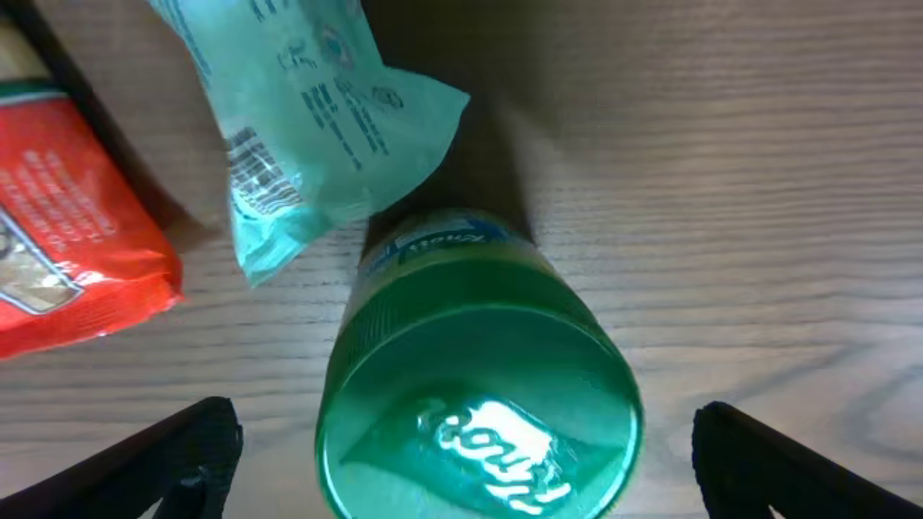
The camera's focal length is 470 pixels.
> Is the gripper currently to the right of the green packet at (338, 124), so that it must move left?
Yes
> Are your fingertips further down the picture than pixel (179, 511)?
No.
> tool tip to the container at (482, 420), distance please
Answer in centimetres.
About 0.8 cm.
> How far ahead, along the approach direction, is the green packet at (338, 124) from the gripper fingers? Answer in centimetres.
4.0 cm or so.
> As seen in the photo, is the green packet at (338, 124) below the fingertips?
No.
